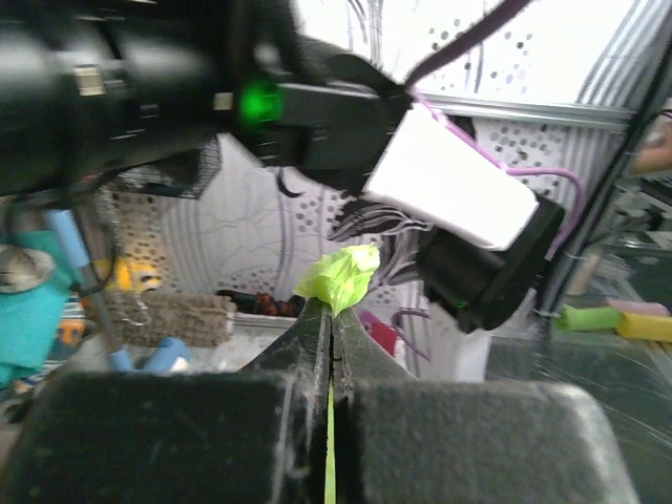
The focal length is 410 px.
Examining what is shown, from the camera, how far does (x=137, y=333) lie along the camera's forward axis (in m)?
0.750

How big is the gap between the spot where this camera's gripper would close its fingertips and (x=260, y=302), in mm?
758

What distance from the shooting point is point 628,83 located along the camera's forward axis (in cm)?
61.0

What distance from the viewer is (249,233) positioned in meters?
0.833

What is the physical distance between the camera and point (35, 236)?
509mm

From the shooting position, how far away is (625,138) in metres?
0.648

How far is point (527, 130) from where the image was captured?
666mm

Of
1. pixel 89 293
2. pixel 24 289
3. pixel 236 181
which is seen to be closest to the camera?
pixel 24 289

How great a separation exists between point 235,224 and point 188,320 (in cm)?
20.9

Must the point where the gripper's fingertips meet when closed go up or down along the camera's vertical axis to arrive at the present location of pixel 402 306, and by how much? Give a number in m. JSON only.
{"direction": "down", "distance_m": 0.090}

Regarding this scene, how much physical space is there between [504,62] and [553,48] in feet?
0.228

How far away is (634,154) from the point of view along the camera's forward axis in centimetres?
65.0

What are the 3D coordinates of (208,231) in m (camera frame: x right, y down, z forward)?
(-0.263, -0.056, 0.838)

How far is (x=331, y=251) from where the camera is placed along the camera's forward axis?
2.755 ft

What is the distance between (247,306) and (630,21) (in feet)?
2.654

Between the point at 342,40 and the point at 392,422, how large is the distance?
670 millimetres

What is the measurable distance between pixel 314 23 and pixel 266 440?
0.672m

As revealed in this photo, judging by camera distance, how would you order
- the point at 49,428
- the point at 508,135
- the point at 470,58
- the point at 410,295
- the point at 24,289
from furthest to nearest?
the point at 410,295 > the point at 508,135 > the point at 470,58 > the point at 24,289 > the point at 49,428

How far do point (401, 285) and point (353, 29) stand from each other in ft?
1.638

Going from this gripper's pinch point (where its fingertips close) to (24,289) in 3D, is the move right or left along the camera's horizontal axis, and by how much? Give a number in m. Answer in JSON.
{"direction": "left", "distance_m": 0.353}

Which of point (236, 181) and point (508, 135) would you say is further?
point (236, 181)

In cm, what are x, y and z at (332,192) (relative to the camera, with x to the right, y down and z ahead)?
(-0.7, -12.4, 76.5)

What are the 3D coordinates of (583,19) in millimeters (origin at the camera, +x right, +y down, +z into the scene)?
(349, -338, 567)

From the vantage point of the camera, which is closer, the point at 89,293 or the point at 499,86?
the point at 89,293

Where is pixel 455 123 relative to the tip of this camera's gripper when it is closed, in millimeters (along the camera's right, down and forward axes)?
(199, -240, 521)

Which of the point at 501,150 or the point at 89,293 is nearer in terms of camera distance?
the point at 89,293

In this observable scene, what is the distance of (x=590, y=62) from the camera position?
23.51 inches
